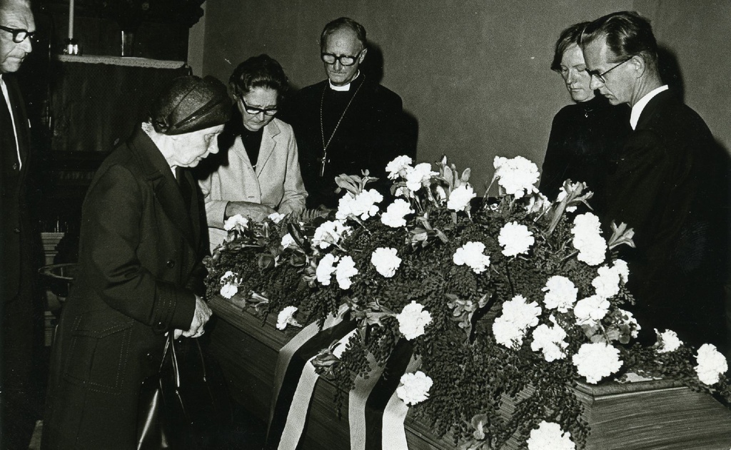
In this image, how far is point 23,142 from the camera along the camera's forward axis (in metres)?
3.05

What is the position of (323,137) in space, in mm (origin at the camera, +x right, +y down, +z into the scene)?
(-263, -553, 4344)

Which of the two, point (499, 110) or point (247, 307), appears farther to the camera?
point (499, 110)

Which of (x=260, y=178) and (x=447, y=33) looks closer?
(x=260, y=178)

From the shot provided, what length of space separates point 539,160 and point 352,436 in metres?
2.51

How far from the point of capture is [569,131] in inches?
129

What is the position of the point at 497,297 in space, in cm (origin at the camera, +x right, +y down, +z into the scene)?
(38, 21, 197)

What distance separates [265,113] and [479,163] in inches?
66.6

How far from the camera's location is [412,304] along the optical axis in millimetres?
1823

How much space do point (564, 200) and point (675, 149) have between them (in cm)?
70

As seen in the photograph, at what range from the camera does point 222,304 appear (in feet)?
8.63

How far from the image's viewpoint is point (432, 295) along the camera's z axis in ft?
6.09

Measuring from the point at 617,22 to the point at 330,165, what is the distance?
6.85ft

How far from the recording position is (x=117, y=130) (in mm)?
5883

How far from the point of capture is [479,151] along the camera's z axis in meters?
4.40

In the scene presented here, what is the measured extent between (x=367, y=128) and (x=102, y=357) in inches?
96.5

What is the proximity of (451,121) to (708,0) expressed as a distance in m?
1.74

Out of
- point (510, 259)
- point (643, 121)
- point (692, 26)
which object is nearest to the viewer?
point (510, 259)

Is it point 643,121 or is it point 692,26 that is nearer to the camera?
point 643,121

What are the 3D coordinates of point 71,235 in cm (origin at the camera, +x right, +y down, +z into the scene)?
(-192, 7, 452)

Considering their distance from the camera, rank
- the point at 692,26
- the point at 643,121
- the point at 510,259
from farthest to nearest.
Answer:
the point at 692,26, the point at 643,121, the point at 510,259

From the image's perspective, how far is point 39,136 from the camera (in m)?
5.43

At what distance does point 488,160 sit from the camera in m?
4.34
